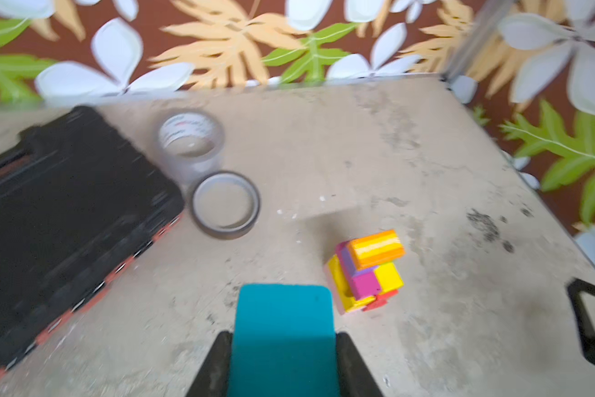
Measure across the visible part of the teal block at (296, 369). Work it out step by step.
True span ≈ 2.8 cm
Opposite edges: (229, 369), (336, 369)
Apparent span = 336 − 229 = 107 px
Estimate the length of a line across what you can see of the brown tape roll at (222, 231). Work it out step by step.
True span ≈ 9.3 cm
Opposite edges: (217, 238), (232, 172)
Apparent span = √((232 − 217)² + (238 − 172)²) = 68 px
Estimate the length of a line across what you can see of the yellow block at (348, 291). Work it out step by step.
True span ≈ 5.5 cm
Opposite edges: (329, 270), (362, 306)
Apparent span = √((362 − 329)² + (306 − 270)²) = 49 px
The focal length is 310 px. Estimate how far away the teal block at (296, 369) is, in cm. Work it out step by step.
Depth = focal length × true span ÷ apparent span = 310 × 2.8 ÷ 107 = 8.1 cm
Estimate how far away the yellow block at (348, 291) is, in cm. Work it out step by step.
Depth = focal length × true span ÷ apparent span = 310 × 5.5 ÷ 49 = 34.8 cm
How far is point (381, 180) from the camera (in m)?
0.508
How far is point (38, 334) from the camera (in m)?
0.271
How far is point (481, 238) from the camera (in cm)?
48.7
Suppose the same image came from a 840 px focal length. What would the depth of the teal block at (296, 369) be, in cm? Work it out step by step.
Depth = focal length × true span ÷ apparent span = 840 × 2.8 ÷ 107 = 22.0 cm
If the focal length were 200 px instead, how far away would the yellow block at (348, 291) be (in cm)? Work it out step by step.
Depth = focal length × true span ÷ apparent span = 200 × 5.5 ÷ 49 = 22.4 cm
